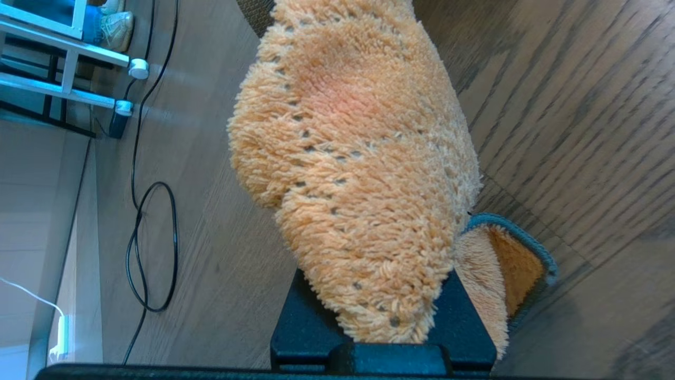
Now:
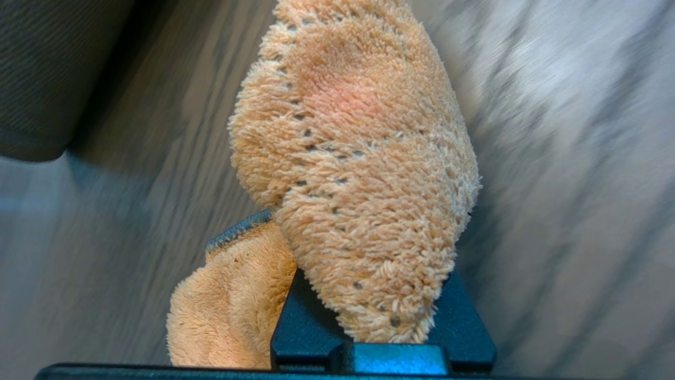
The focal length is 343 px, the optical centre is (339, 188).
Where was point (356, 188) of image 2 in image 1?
moved
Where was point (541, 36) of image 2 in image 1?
out of view
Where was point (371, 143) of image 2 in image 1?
moved
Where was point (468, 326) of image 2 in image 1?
on the gripper
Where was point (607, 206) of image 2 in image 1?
out of view
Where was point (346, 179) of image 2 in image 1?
moved
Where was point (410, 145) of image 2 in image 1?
moved
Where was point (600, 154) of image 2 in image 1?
out of view
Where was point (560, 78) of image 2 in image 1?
out of view
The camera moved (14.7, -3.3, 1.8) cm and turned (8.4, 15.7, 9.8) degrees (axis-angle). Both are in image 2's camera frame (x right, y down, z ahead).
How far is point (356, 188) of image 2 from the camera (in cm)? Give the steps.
Match in image 1: it moved, so can't triangulate
Estimated depth ≈ 7.1 cm
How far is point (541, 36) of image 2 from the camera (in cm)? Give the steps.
Match in image 1: out of view, so can't triangulate
Estimated depth ≈ 9.2 cm
